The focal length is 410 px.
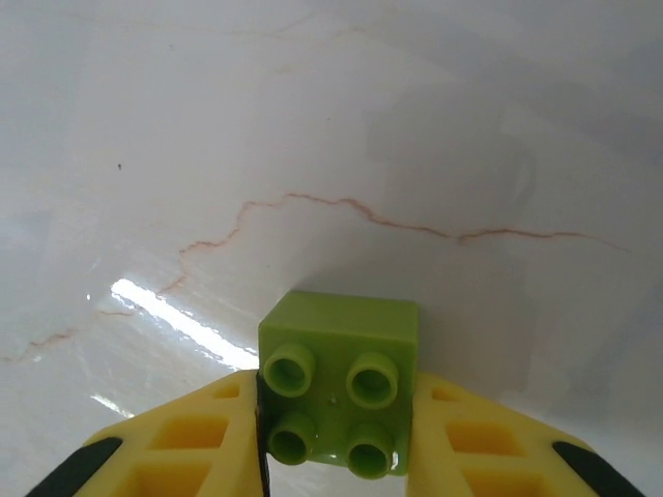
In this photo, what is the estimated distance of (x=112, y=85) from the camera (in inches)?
3.74

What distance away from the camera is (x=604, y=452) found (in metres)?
0.092

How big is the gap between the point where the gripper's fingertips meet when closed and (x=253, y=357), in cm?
2.5

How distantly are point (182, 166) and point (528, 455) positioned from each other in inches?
3.53

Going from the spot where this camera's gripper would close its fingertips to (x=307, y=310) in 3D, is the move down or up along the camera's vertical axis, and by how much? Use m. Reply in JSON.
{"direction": "up", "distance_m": 0.020}

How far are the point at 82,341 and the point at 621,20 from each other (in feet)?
0.485

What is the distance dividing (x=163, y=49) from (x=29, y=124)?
0.141 ft

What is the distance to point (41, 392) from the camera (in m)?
0.126

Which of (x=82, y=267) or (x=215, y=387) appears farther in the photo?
(x=82, y=267)

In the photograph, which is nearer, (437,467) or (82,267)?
(437,467)

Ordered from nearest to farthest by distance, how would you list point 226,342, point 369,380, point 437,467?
1. point 437,467
2. point 369,380
3. point 226,342

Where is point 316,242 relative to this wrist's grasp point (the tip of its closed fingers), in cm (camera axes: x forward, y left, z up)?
(0.0, 0.4, 3.5)

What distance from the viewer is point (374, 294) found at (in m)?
0.094

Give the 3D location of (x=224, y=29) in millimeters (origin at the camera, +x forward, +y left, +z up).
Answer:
(86, 23, 47)

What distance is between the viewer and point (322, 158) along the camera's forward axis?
0.089 m

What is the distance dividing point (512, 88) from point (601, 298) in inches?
1.84

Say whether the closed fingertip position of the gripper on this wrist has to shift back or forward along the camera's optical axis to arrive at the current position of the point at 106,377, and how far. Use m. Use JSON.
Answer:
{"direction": "forward", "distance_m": 0.025}

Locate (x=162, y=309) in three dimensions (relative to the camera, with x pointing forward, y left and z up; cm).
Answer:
(10.8, 4.5, -1.6)

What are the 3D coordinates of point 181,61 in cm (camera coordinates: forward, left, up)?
(9.0, 3.3, 4.2)

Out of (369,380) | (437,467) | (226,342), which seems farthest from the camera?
(226,342)

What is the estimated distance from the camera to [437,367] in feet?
0.314

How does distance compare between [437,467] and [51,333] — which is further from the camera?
[51,333]

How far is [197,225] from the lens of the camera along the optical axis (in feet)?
0.327

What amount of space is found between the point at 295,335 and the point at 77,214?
0.230ft

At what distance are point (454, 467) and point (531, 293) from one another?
44mm

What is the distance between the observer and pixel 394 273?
3.62 inches

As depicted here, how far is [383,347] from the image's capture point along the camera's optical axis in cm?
7.8
